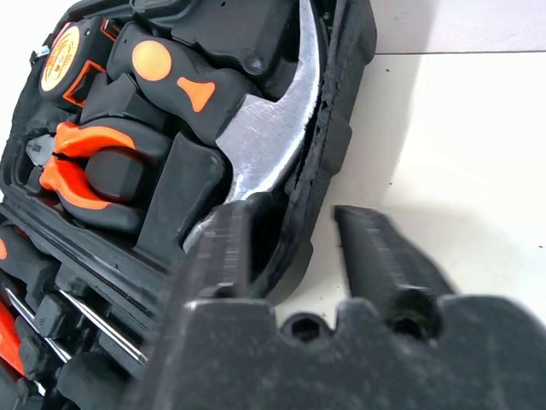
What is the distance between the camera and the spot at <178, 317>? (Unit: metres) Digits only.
0.060
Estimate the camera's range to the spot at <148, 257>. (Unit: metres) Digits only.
0.133
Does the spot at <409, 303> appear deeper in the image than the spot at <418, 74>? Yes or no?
no
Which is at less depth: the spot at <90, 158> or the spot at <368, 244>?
spot at <368, 244>
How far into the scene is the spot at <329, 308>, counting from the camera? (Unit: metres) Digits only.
0.117
